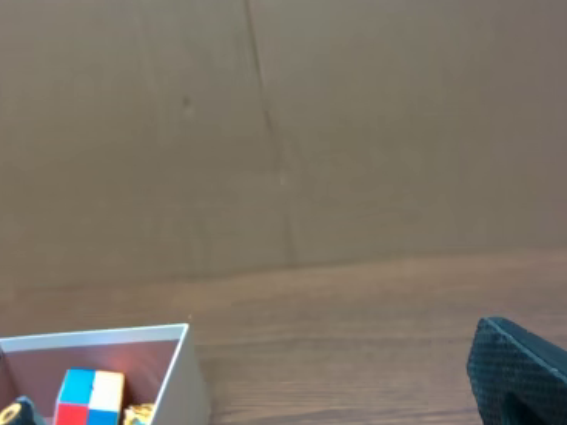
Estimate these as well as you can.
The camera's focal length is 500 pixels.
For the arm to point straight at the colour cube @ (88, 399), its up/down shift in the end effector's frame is 0.280 m down.
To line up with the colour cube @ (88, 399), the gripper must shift left.
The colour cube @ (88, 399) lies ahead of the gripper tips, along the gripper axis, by 0.224 m.
